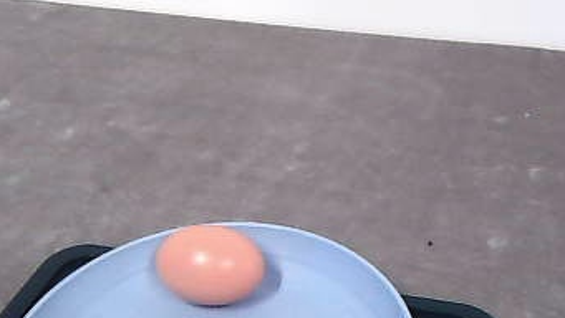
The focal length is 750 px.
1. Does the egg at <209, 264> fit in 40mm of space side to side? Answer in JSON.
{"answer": false}
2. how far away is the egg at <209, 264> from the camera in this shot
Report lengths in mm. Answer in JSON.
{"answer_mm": 387}
